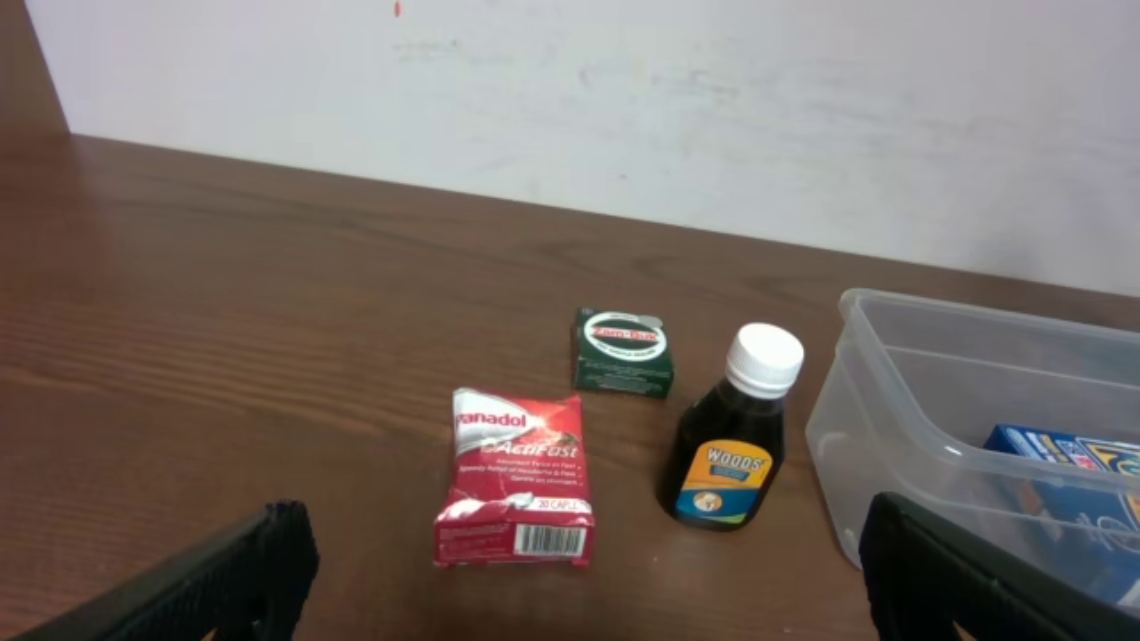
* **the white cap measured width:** 2.8cm.
